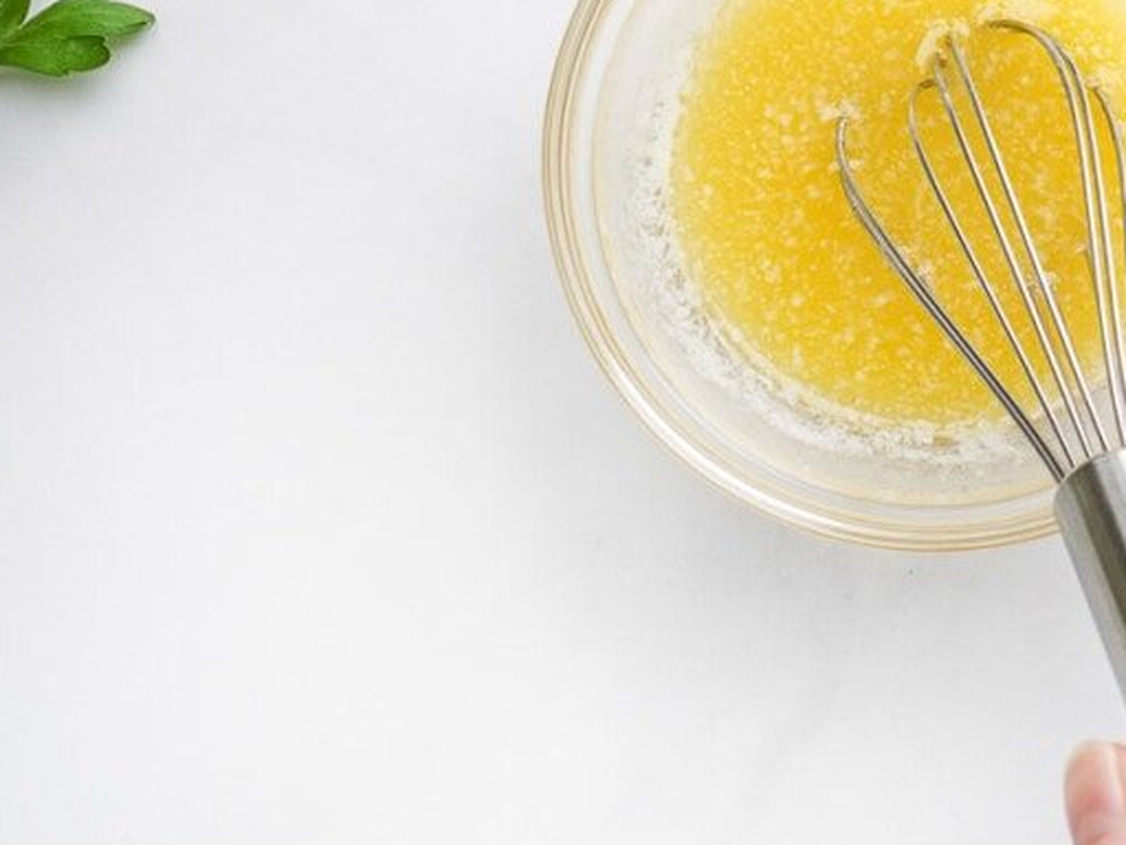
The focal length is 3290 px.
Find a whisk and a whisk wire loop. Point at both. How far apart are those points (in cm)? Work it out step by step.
Whisk: pixel (1105, 476), depth ≈ 44.3 cm
Whisk wire loop: pixel (1014, 251), depth ≈ 50.3 cm
Offset across the image ≈ 3.1 cm
Depth offset = 50.3 − 44.3 = 6.0 cm
Distance = √(offset across the image² + depth offset²) = √(3.1² + 6.0²) = 6.8 cm
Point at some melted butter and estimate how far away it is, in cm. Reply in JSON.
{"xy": [867, 71], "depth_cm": 50.7}
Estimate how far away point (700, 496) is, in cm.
52.2
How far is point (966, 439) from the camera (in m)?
0.511
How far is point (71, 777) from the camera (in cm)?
52.0
